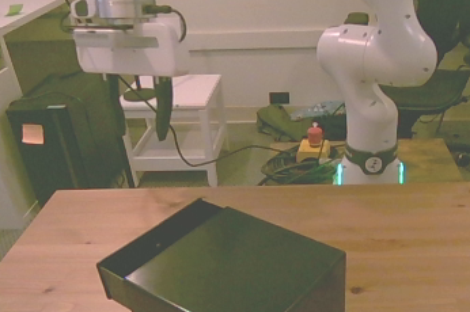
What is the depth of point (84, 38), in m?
0.815
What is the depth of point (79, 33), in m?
0.811
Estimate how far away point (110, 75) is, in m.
0.825
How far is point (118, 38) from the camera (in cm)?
78.7
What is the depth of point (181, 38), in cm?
75.3
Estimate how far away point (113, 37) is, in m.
0.791
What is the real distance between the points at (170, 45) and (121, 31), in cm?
9.2
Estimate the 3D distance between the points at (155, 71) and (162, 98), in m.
0.041
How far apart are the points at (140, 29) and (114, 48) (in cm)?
6.2
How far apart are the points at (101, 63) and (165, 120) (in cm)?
13.2
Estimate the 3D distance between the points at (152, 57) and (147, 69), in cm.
2.2
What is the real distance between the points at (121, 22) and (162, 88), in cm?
10.6
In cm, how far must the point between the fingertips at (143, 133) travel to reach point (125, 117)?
4.7
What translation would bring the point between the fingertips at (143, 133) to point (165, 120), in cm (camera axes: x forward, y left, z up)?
-3.4, -4.3, 1.5
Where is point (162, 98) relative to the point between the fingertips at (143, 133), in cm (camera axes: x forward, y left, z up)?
-5.6, -4.4, 4.3
